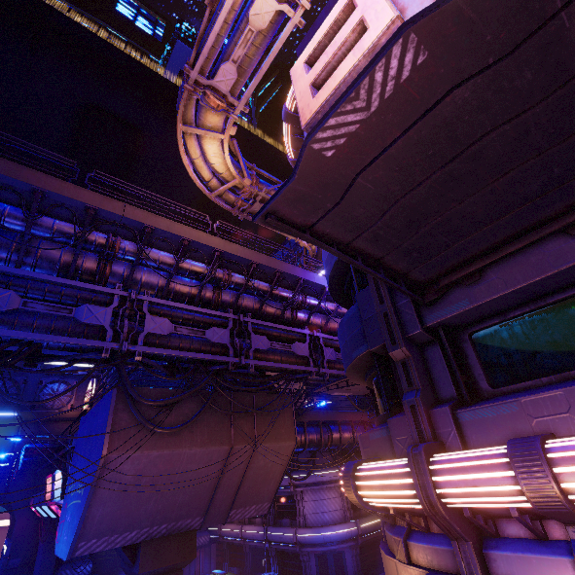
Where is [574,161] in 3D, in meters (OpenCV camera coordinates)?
(3.88, -1.71, 4.14)

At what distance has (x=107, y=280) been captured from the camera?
12.8 m

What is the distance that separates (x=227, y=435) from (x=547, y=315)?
14.8 m

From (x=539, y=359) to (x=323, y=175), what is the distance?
505 centimetres

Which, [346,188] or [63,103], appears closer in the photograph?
[346,188]

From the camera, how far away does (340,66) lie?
8335 millimetres

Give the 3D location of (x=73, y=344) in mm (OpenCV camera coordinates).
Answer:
(-7295, 1956, 10756)

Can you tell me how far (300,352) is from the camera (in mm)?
17048

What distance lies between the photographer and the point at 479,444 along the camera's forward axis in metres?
5.24

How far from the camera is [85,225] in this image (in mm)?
11402

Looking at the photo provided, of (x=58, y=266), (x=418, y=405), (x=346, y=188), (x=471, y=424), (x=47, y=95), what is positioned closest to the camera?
(x=346, y=188)

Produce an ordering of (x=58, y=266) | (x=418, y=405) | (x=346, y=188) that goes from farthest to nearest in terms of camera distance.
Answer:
(x=58, y=266) → (x=418, y=405) → (x=346, y=188)

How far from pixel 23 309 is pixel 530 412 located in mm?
13696

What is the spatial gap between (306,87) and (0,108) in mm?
70472

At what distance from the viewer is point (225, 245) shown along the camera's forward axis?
14.5 meters

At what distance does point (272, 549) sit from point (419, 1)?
42.1m

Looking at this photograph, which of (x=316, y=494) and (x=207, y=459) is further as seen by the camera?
(x=316, y=494)

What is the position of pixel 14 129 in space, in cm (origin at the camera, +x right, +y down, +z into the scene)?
(-4918, -2840, 5699)

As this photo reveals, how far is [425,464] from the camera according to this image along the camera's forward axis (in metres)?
4.97

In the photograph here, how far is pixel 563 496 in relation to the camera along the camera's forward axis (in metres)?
3.69

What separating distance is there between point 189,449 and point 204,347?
487cm

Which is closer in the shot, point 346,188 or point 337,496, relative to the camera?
point 346,188

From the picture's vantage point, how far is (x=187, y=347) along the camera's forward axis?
13655mm
